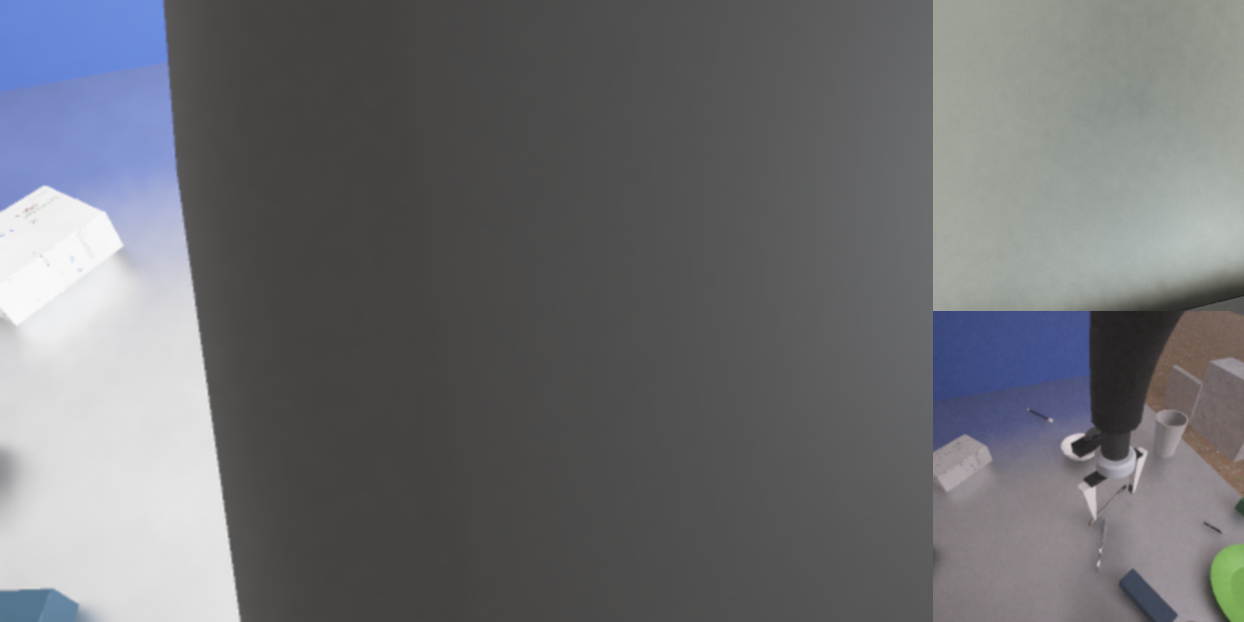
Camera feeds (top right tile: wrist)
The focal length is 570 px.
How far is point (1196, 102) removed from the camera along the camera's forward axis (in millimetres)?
119

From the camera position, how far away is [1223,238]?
0.124 metres

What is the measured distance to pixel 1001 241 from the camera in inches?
5.04

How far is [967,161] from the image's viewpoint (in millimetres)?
125

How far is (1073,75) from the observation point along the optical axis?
0.121m

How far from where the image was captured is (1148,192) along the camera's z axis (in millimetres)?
124

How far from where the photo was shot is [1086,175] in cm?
12.4

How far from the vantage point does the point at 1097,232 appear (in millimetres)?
126
